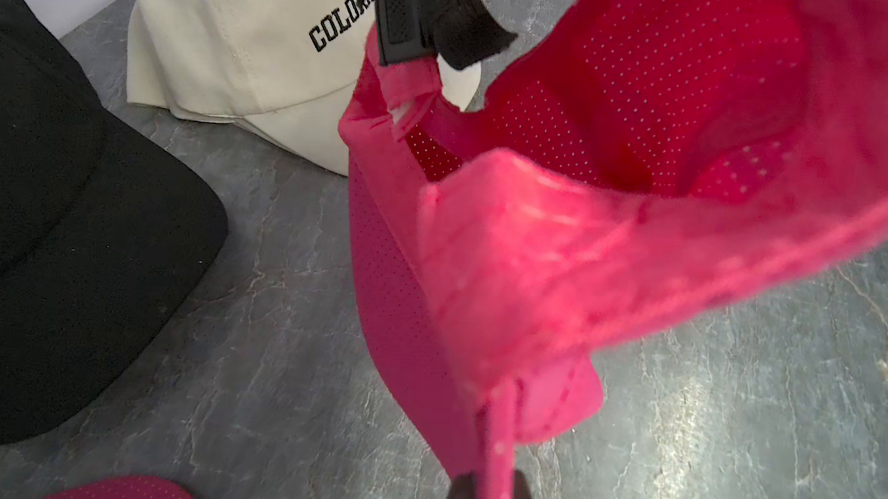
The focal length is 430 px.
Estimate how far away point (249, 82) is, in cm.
28.6
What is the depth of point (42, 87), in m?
0.229
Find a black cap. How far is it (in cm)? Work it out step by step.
Location: (43, 233)
Edges: (45, 28), (45, 430)
Span in pixels = 430 - 28 = 402 px
Real span ≈ 21.7 cm
Distance from the camera = focal length × real span / span in pixels = 430 × 21.7 / 402 = 23.2 cm
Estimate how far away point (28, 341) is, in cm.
21.6
